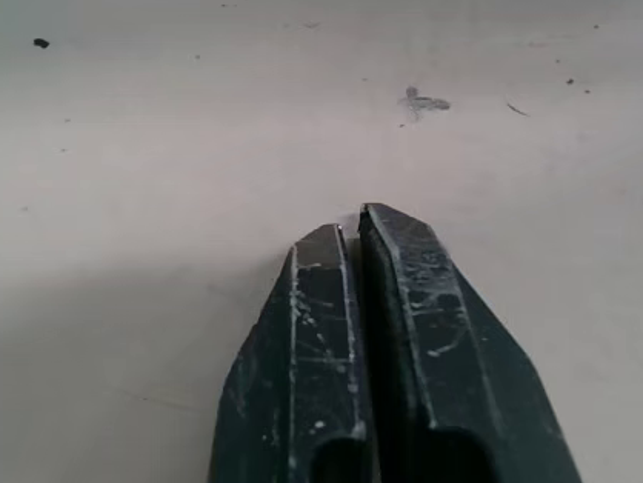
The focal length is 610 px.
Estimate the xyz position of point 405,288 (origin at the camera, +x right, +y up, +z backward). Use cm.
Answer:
(1.0, -0.6, -7.4)

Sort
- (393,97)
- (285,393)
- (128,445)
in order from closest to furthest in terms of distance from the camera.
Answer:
(285,393), (128,445), (393,97)

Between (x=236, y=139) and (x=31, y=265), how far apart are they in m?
0.044

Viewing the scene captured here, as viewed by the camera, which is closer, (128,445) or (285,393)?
(285,393)

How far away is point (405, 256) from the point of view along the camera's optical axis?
0.083 m

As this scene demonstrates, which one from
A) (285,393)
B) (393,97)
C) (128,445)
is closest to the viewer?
(285,393)

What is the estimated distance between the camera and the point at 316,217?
110 millimetres

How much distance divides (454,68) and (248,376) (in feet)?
0.247

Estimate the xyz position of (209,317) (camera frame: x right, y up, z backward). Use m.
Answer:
(-0.018, -0.012, -0.098)

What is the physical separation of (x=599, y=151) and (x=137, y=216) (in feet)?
0.281

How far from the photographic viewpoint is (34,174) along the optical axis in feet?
0.378

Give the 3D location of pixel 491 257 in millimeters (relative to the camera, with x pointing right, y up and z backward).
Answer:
(29, -3, -105)

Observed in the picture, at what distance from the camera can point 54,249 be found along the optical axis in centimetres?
10.7

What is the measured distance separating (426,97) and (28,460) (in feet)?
0.312

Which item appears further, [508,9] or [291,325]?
[508,9]

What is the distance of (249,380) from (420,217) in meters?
0.054

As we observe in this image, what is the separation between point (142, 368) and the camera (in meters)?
0.092

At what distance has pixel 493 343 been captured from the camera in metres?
0.067

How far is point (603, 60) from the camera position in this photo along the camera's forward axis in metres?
0.113

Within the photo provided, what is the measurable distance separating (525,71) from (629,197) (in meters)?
0.029

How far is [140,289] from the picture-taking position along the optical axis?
0.103 metres

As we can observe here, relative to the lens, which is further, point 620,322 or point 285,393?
point 620,322

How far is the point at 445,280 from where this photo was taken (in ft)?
0.250
